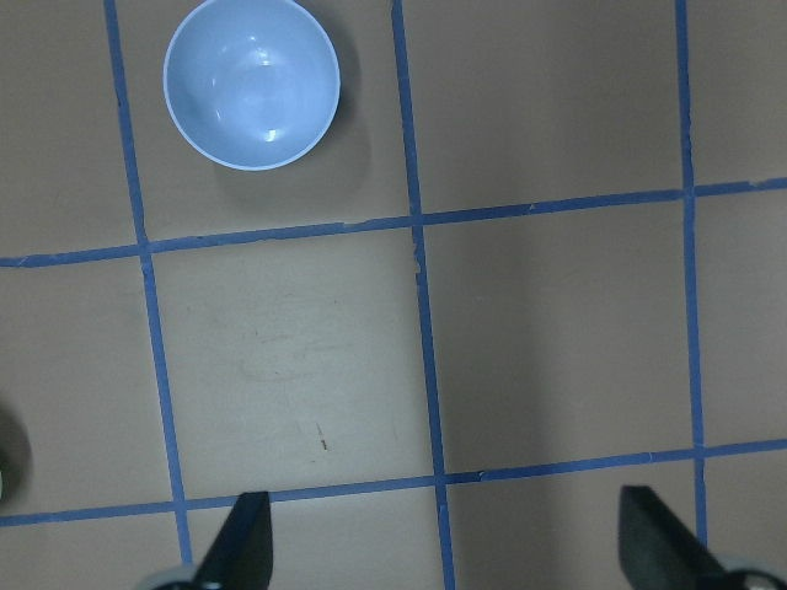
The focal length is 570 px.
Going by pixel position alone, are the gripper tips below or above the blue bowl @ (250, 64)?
Below.
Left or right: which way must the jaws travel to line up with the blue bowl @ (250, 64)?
Left.
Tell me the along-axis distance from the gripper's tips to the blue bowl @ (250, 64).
About 34.3 centimetres.
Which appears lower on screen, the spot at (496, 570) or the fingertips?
The spot at (496, 570).
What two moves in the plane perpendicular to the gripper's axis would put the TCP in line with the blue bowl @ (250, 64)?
13.8 centimetres to the left, 21.5 centimetres up.
